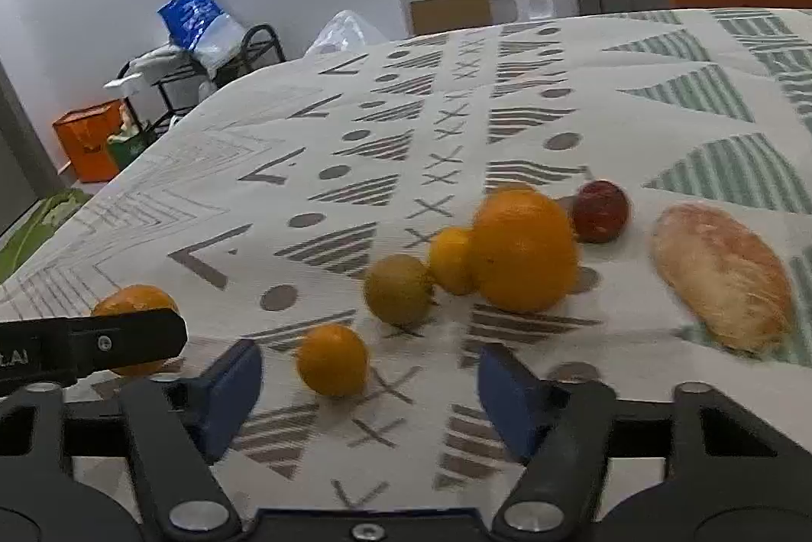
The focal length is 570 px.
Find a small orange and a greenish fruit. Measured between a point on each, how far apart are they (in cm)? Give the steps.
Small orange: at (330, 361), depth ≈ 18.7 cm
Greenish fruit: at (397, 290), depth ≈ 20.8 cm
Offset across the image ≈ 3.2 cm
Depth offset = 20.8 - 18.7 = 2.1 cm
Straight-line distance = √(offset across the image² + depth offset²) = √(3.2² + 2.1²) = 3.8 cm
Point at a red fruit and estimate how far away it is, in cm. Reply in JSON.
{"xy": [602, 209], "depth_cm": 21.3}
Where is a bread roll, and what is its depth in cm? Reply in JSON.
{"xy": [724, 277], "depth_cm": 16.6}
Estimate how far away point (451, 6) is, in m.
1.600
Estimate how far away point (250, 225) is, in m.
0.294
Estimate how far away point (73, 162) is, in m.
2.479
